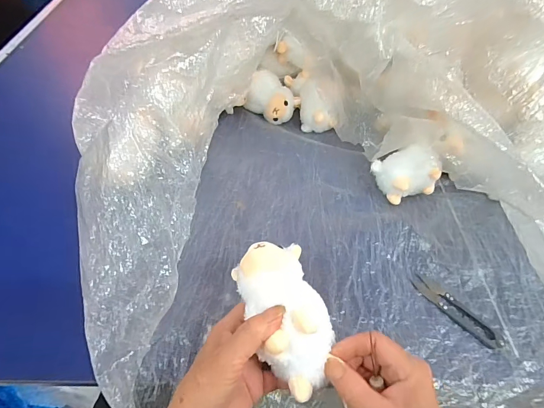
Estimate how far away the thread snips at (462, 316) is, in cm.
36.8
